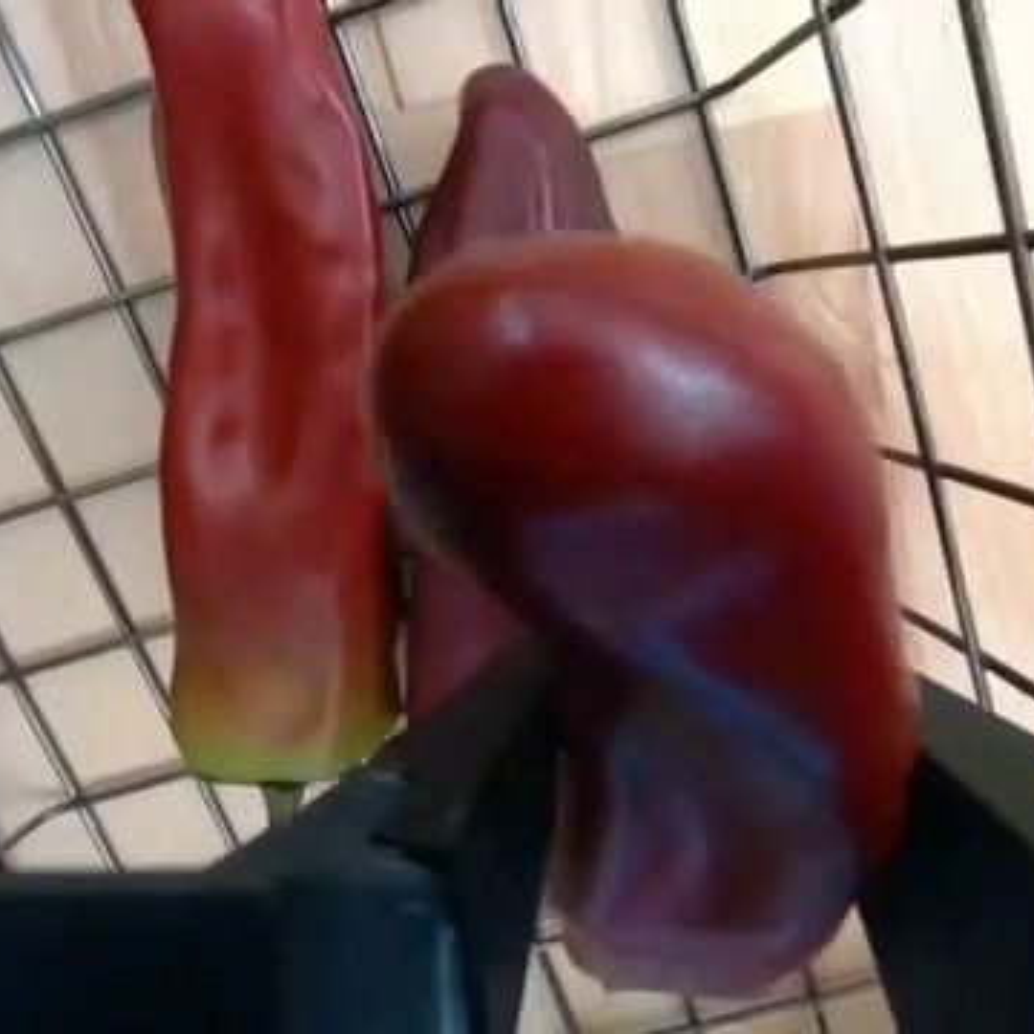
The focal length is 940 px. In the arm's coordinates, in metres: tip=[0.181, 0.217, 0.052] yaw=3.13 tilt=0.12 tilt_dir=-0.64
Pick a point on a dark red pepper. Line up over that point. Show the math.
Dark red pepper: pixel (659, 575)
Spot straight below the gripper: (704, 675)
Error right in the picture ≈ -0.004 m
Error up in the picture ≈ 0.025 m
Picture right, in the arm's axes = (cos(yaw), sin(yaw)) = (cos(3.13), sin(3.13)) = (-1.000, 0.012)
Picture up, in the arm's axes = (-sin(yaw), cos(yaw)) = (-0.012, -1.000)
Move = error right × picture right + error up × picture up = -0.004 × (-1.000, 0.012) + 0.025 × (-0.012, -1.000) = (0.004, -0.025) m
Target = tip + move = (0.181, 0.217) + (0.004, -0.025) = (0.185, 0.192) m
Distance to move = √(0.004² + (-0.025)²) = 0.025 m
Lined up to begin with (within 0.02 m)? 0.025 ≥ 0.02, so no
